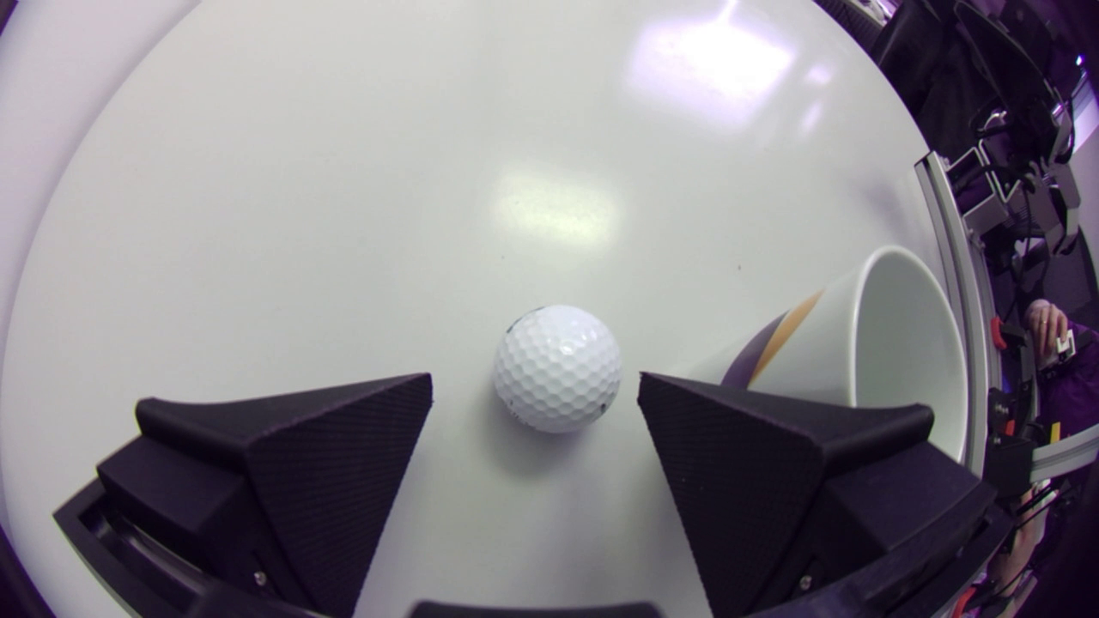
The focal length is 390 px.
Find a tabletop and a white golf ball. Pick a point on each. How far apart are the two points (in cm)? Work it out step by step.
Tabletop: pixel (343, 215), depth ~ 16.4 cm
White golf ball: pixel (557, 368), depth ~ 10.4 cm
Gap in the image plane ~ 10.8 cm
Depth gap = 16.4 - 10.4 = 6.0 cm
Total distance = sqrt(gap in the image plane**2 + depth gap**2) = sqrt(10.8**2 + 6.0**2) = 12.4 cm
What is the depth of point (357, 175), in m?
0.172
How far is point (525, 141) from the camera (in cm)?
19.2
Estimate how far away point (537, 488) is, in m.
0.135
